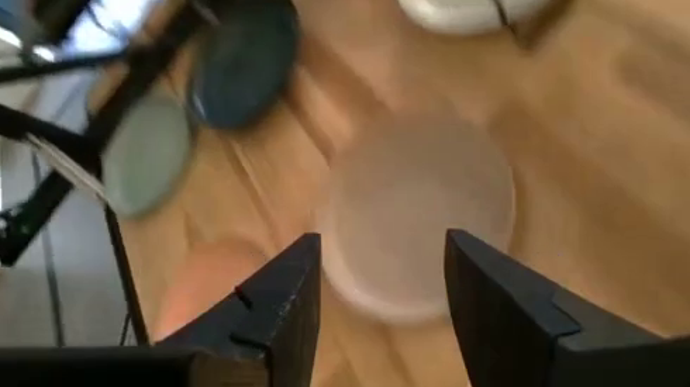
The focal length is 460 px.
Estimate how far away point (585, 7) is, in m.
0.374
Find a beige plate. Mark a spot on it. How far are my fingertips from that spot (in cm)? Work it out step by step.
Where the fingertips would meet: pixel (385, 250), depth ≈ 10.9 cm
Beige plate: pixel (417, 213), depth ≈ 40.5 cm
Ahead = object depth − fingertip depth = 40.5 − 10.9 = 29.6 cm
Right of the fingertips ≈ 5.7 cm
Down from the fingertips ≈ 1.8 cm
Straight-line distance = √(ahead² + right² + down²) = √(29.6² + 5.7² + 1.8²) = 30.2 cm
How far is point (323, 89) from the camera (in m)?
0.515
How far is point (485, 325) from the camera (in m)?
0.081
